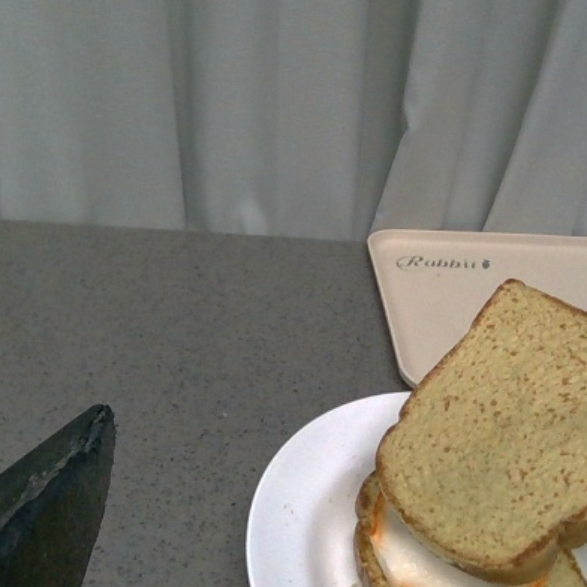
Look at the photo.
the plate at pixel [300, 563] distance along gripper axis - 122 mm.
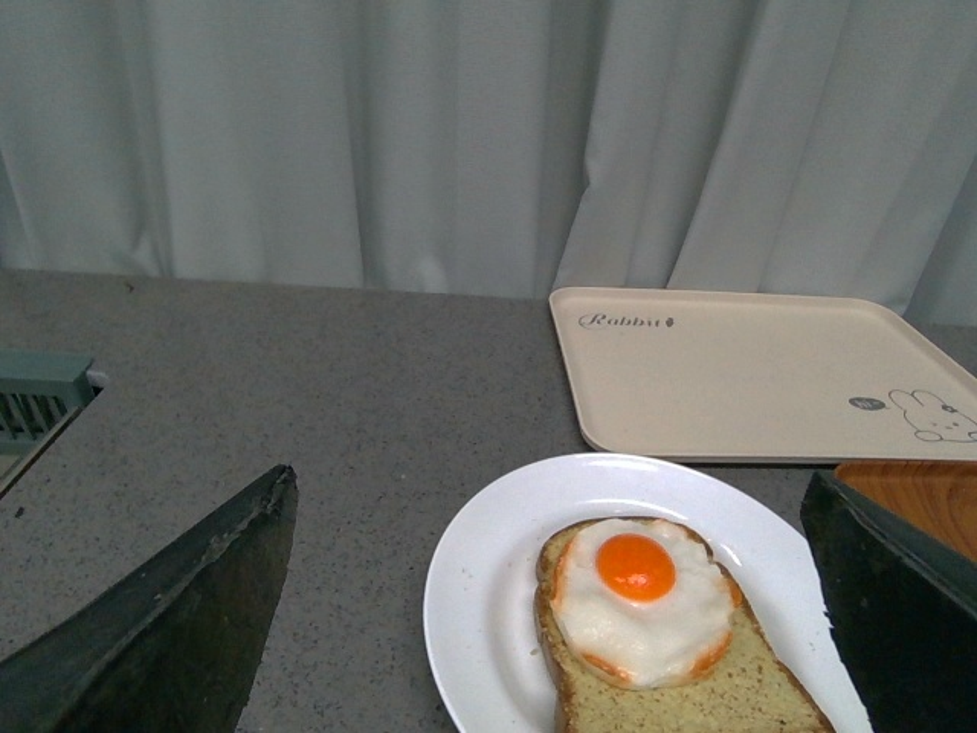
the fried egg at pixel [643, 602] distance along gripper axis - 121 mm.
